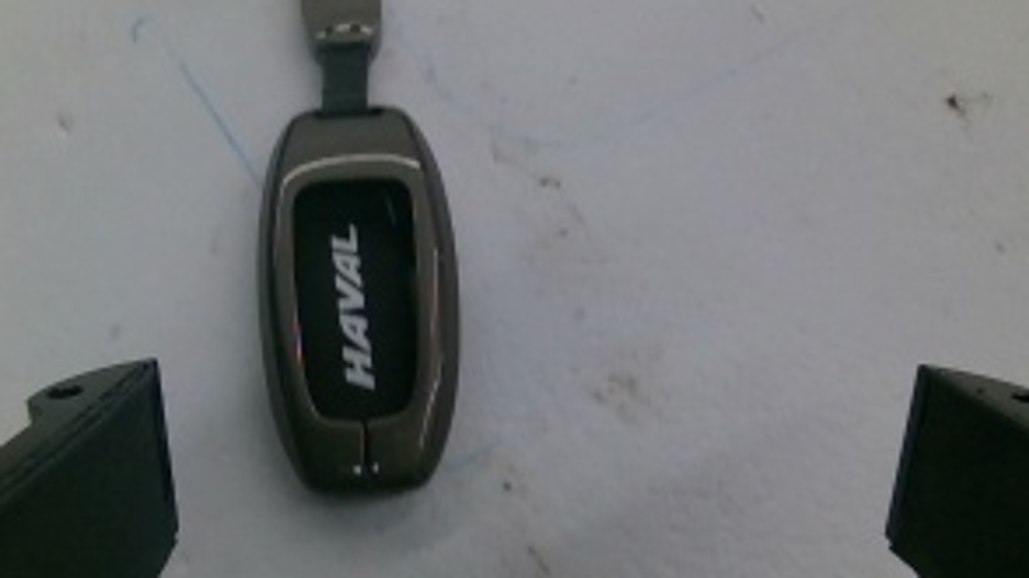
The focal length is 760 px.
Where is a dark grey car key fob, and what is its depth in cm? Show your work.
Position in the image: (358, 299)
Edges: (264, 215), (446, 215)
Size in the image = 446 - 264 = 182 px
True size ~ 3.8 cm
Depth = focal length * true size / size in the image = 760 * 3.8 / 182 = 15.9 cm
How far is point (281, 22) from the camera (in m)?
0.203
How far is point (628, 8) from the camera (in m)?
0.210
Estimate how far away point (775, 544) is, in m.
0.156
